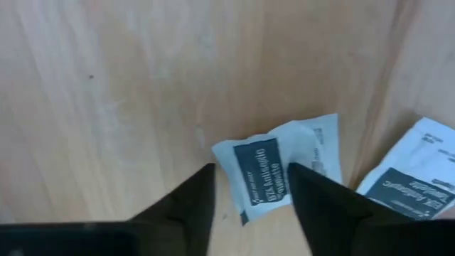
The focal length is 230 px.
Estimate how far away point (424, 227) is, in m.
0.040
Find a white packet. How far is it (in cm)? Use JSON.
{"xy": [254, 158], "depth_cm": 10.3}
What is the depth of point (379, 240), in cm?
5.0
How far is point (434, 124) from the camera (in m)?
0.093
